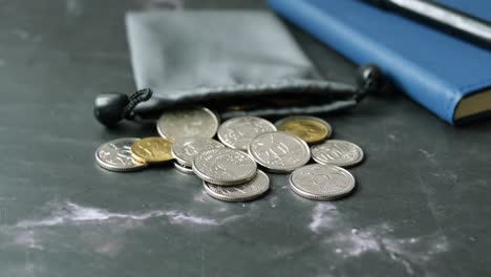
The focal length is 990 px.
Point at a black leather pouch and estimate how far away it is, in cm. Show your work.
Position in the image: (223, 67)
Endpoints: (131, 61), (372, 80)
Span in the image = sqrt((372 - 131)**2 + (80 - 61)**2) = 242 px
Real span ~ 10.2 cm
Distance = focal length * real span / span in the image = 990 * 10.2 / 242 = 41.7 cm
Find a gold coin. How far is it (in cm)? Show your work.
Position in the image: (305, 128)
Endpoints: (276, 123), (332, 132)
Span in the image = sqrt((332 - 276)**2 + (132 - 123)**2) = 57 px
Real span ~ 2.2 cm
Distance = focal length * real span / span in the image = 990 * 2.2 / 57 = 38.2 cm
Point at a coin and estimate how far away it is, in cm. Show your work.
Position in the image: (240, 189)
Endpoints: (208, 194), (269, 185)
Span in the image = sqrt((269 - 208)**2 + (194 - 185)**2) = 62 px
Real span ~ 2.1 cm
Distance = focal length * real span / span in the image = 990 * 2.1 / 62 = 33.5 cm
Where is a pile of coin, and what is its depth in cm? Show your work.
Position in the image: (242, 154)
Endpoints: (100, 146), (360, 161)
Span in the image = sqrt((360 - 100)**2 + (161 - 146)**2) = 260 px
Real span ~ 9.6 cm
Distance = focal length * real span / span in the image = 990 * 9.6 / 260 = 36.6 cm
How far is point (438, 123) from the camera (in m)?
0.396
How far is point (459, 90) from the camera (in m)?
0.379
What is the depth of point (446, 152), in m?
0.373
